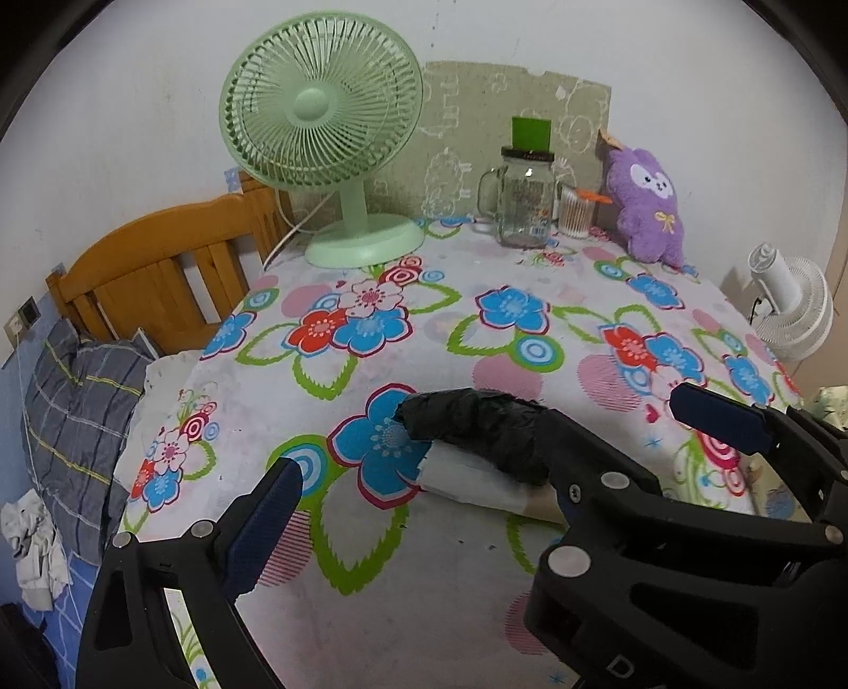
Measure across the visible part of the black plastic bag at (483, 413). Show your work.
Actual size ≈ 3.6 cm
Opposite edges: (469, 451), (493, 390)
Apparent size = √((493 − 469)² + (451 − 390)²) = 66 px
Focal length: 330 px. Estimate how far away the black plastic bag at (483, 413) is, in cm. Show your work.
Distance from the camera = focal length × actual size / apparent size = 330 × 3.6 / 66 = 18.0 cm
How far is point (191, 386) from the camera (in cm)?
25.0
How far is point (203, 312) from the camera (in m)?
0.624
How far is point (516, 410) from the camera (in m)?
0.170
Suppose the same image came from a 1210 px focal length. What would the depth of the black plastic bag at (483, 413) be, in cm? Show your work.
Distance from the camera = focal length × actual size / apparent size = 1210 × 3.6 / 66 = 66.0 cm
